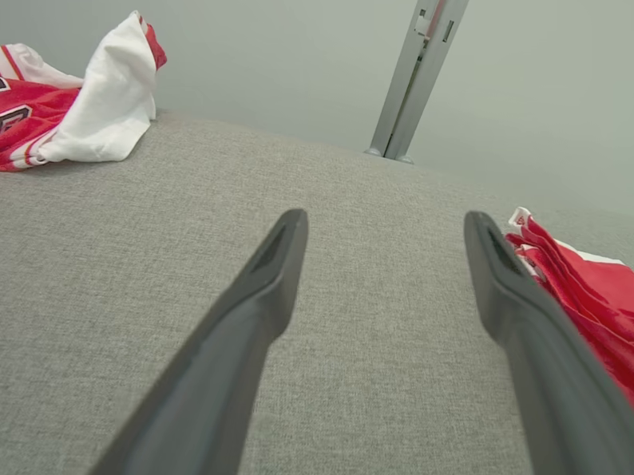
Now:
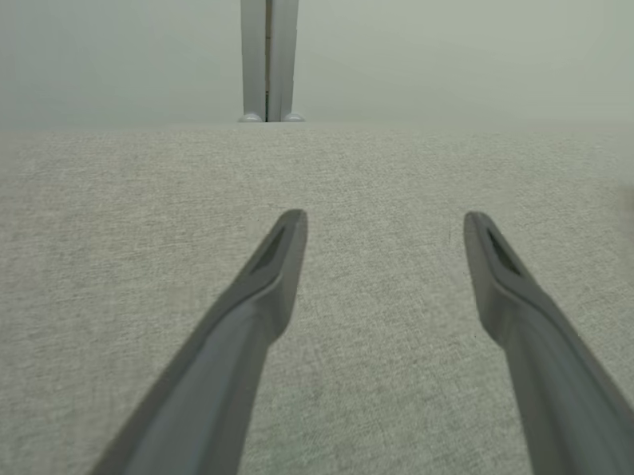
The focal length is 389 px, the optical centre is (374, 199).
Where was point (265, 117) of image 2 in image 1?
[383, 154]
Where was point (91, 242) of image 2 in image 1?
[322, 212]
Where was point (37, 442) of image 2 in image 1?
[314, 299]
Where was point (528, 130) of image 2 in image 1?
[604, 218]
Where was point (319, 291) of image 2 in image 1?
[447, 277]
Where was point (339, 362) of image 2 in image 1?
[457, 315]
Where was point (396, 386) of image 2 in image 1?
[487, 338]
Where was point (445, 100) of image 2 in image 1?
[534, 175]
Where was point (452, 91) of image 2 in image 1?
[543, 169]
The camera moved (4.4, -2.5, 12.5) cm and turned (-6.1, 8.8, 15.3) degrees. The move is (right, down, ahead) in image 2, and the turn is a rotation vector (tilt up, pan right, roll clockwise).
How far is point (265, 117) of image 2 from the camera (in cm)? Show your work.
Same point in image 1: (383, 154)
Lens distortion: small
With the camera's turn undone = (383, 154) rotated by (6.1, -8.8, -15.3) degrees = (305, 118)
Disparity in x = 305 - 265 = 40 px
Pixels from centre = 305 - 374 = -69 px
Depth = (focal length * move right - pixels from centre * move ahead) / disparity = (389 * 4.4 - (-69) * 12.5) / 40 = (1711.6 - (-862.5)) / 40 = 2574.1 / 40 = 64.4 cm
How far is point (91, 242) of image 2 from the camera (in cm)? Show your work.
Same point in image 1: (322, 212)
Lens distortion: too large to triangulate
Depth: about 17.8 cm
